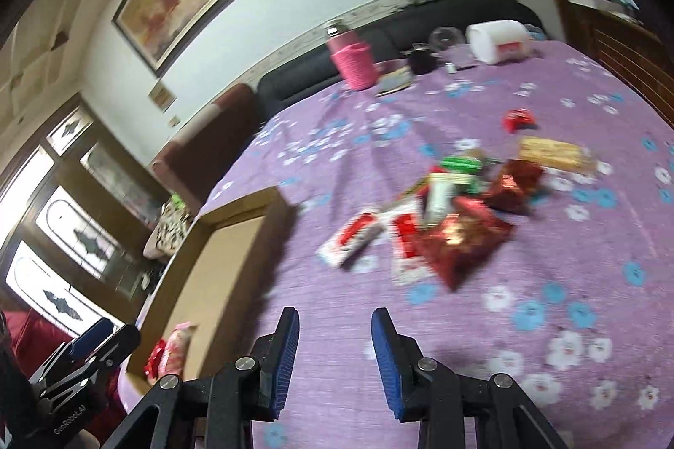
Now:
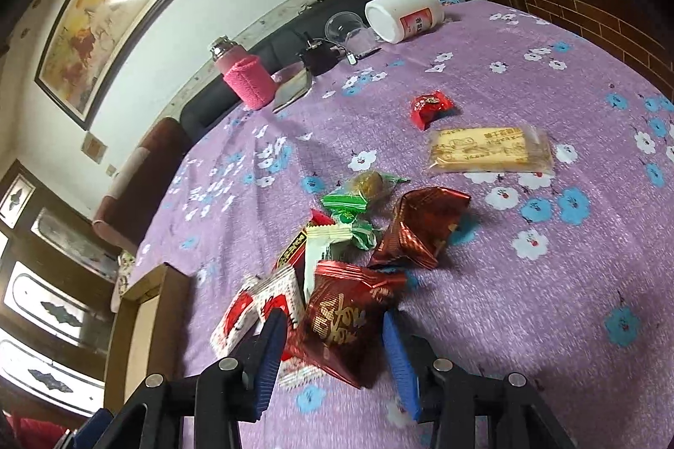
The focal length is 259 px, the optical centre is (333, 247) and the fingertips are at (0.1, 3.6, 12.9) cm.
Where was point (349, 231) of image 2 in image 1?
[469, 179]
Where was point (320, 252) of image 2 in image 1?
[447, 188]
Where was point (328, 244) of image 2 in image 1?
[453, 184]
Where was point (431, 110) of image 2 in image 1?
[520, 121]
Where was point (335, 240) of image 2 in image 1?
[458, 183]
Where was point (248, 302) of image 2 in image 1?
[369, 221]
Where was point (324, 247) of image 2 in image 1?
[451, 185]
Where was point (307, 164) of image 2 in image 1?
[424, 136]
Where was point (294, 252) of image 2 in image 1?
[418, 190]
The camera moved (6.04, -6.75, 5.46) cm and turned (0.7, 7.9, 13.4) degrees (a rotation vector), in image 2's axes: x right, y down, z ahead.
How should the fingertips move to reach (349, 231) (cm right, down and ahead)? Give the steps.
Match in image 1: (469, 179)
Lens distortion: too large to triangulate
Estimated depth ~ 15.5 cm
Right of the camera = (x - centre x) * depth / focal length = (349 - 333) * 15.5 / 259 = 1.0 cm
Down from the camera = (y - centre y) * depth / focal length = (231 - 247) * 15.5 / 259 = -1.0 cm
Offset = (right, down, depth) - fingertips = (1.0, -1.0, 15.5) - (0.1, 3.6, 12.9) = (0.9, -4.6, 2.6) cm
Would closing now pinch that exact spot? no
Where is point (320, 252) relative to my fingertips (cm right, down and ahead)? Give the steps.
Match in image 1: (447, 188)
Lens distortion: too large to triangulate
Estimated depth ~ 15.4 cm
Right of the camera = (x - centre x) * depth / focal length = (320 - 333) * 15.4 / 259 = -0.8 cm
Down from the camera = (y - centre y) * depth / focal length = (252 - 247) * 15.4 / 259 = 0.3 cm
Offset = (right, down, depth) - fingertips = (-0.8, 0.3, 15.4) - (0.1, 3.6, 12.9) = (-0.9, -3.3, 2.5) cm
Would closing now pinch that exact spot? no
